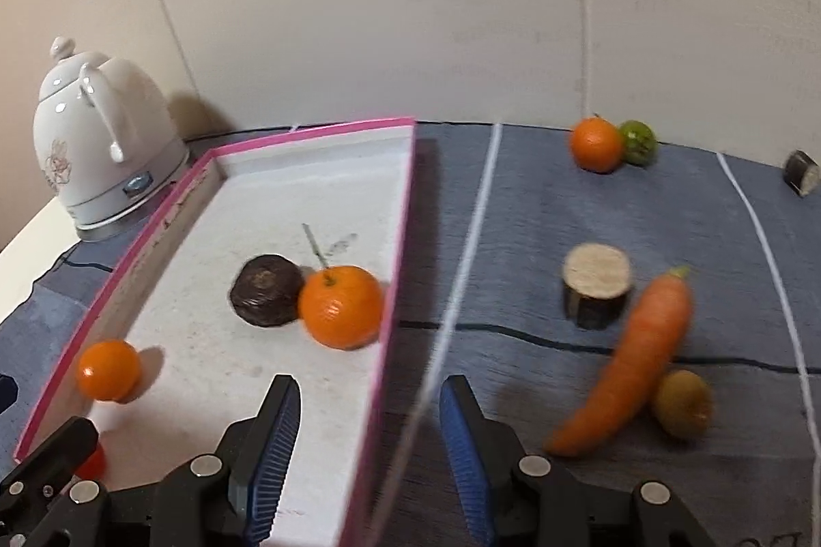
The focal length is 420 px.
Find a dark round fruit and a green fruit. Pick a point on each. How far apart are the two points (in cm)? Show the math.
Dark round fruit: at (266, 288), depth ≈ 20.8 cm
Green fruit: at (641, 143), depth ≈ 23.7 cm
Offset across the image ≈ 25.9 cm
Depth offset = 23.7 - 20.8 = 2.9 cm
Straight-line distance = √(offset across the image² + depth offset²) = √(25.9² + 2.9²) = 26.1 cm
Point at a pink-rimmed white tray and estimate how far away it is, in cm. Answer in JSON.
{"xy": [247, 199], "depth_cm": 31.9}
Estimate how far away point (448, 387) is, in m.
0.113
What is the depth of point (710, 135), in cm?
24.2
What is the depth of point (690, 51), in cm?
20.7
